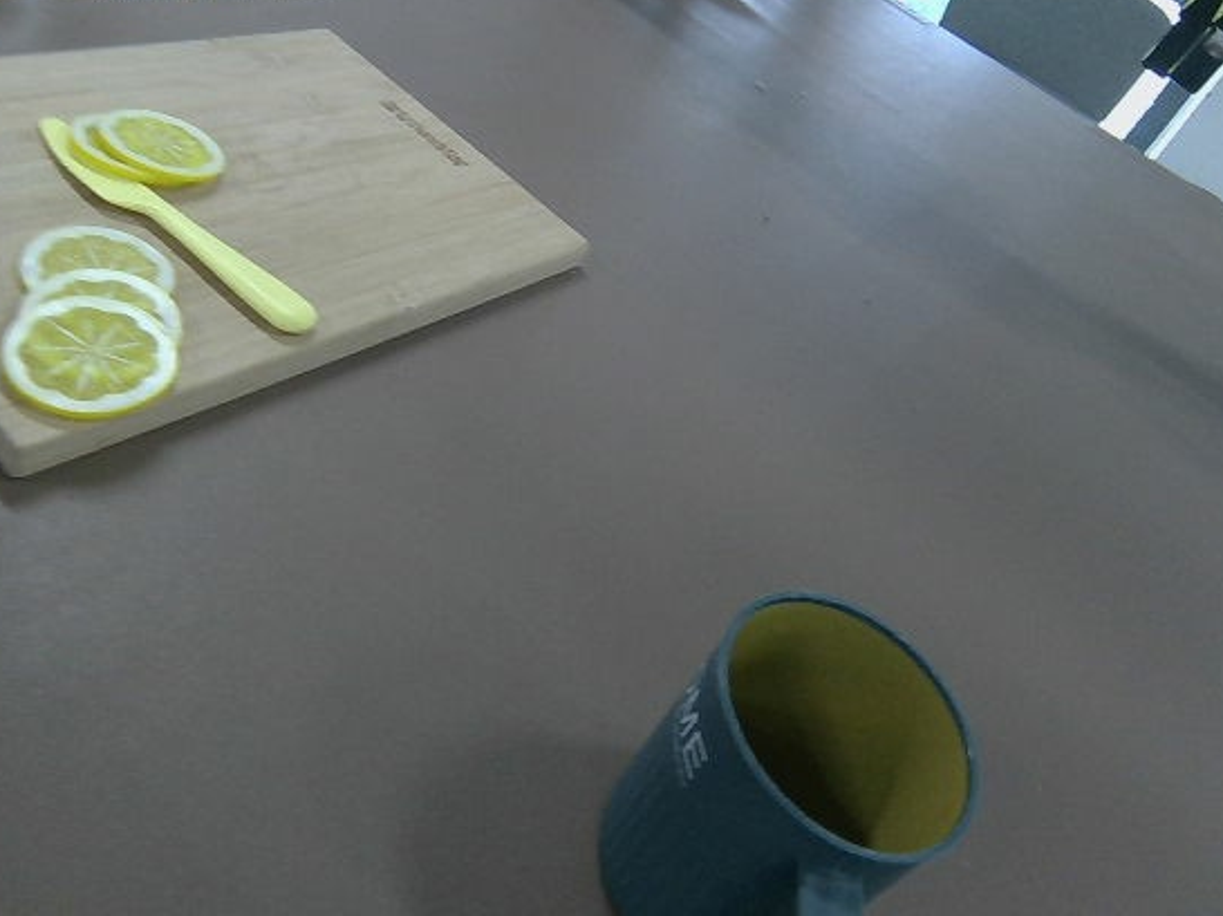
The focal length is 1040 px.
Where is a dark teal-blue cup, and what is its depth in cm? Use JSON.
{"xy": [807, 771], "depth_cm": 35.0}
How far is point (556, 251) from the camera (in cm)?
57.3
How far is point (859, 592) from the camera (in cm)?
48.4
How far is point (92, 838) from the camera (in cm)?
28.7
